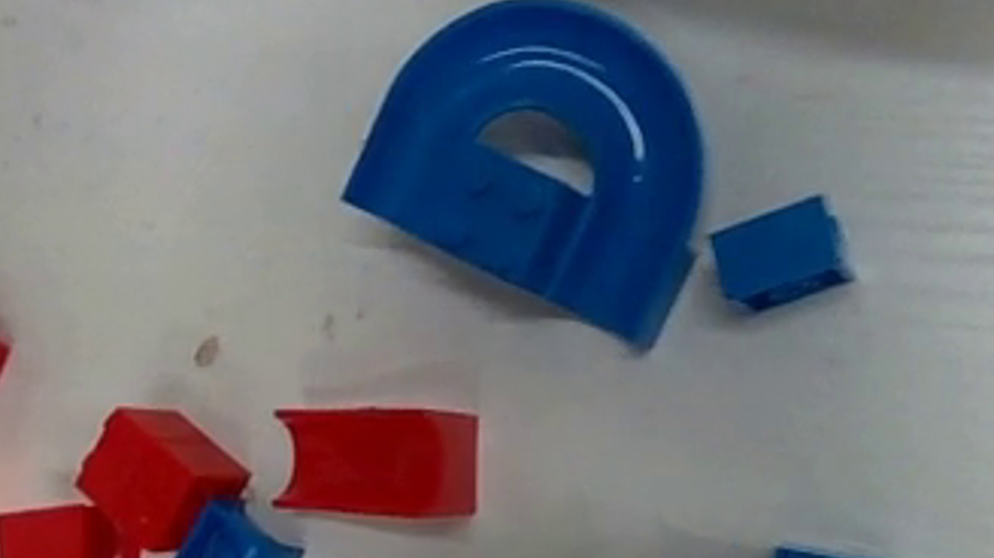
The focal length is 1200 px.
**Would moving the gripper leftward in the image take it from the small blue brick located at (783,256) toward the blue arch?**
Yes.

**If we want the small blue brick located at (783,256) and the blue arch less likely to touch, which way should the blue arch be nudged sideways in the picture, left or right?**
Left.

**Suppose you set the blue arch and the small blue brick located at (783,256) one over the other. Which one could fully conceal the other beneath it, the blue arch or the small blue brick located at (783,256)?**
The blue arch.

**In a smallest-to-largest lineup, would putting the small blue brick located at (783,256) after the blue arch be a mistake?**
Yes.

